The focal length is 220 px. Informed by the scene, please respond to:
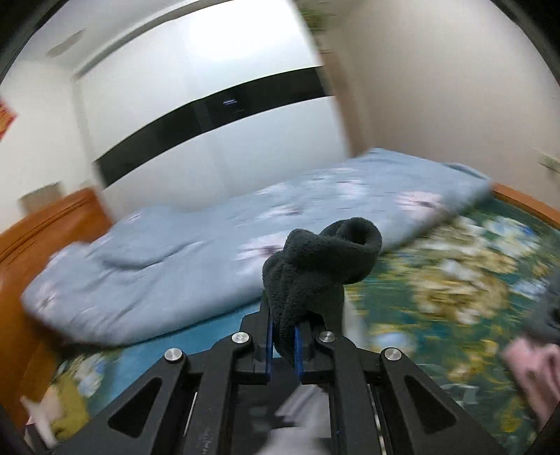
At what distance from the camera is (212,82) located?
122.1cm

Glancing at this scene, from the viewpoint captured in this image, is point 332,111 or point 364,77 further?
point 364,77

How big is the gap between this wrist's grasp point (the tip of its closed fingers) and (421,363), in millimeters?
297

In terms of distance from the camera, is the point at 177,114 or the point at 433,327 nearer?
the point at 433,327

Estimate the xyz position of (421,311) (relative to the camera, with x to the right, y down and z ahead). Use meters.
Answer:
(0.268, 0.133, 0.325)

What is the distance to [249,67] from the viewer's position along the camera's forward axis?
1.22 meters

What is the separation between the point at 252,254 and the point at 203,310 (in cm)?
20.1

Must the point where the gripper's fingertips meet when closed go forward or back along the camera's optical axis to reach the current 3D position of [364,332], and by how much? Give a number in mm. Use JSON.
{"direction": "forward", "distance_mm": 217}

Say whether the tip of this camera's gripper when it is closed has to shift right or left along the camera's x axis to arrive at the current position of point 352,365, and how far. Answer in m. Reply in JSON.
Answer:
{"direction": "right", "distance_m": 0.023}

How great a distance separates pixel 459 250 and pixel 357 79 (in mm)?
2965

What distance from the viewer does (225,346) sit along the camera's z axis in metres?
0.07

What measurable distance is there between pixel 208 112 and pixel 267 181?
714mm

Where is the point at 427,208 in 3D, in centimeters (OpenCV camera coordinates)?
(41.3, -9.0, 49.0)

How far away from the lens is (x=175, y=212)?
52.20 inches

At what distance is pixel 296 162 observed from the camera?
5.199 ft

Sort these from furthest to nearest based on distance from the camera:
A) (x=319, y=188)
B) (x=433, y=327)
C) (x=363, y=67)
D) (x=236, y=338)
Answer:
(x=363, y=67), (x=319, y=188), (x=433, y=327), (x=236, y=338)

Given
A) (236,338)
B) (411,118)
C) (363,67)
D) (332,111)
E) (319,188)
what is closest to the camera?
(236,338)

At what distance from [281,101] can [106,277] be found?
158.0cm

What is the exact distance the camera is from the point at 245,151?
149.1 cm

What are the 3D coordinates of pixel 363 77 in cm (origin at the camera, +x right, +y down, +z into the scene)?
(112.9, -217.5, 209.2)

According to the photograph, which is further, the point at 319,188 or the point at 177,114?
the point at 177,114

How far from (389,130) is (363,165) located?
1.76 m

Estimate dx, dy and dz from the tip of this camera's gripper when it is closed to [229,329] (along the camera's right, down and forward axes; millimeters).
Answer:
(-119, 172, 339)

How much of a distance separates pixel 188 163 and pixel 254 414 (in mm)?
1594

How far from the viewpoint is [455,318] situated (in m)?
0.27

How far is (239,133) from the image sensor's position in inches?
56.27

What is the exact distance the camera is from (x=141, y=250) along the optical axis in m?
0.86
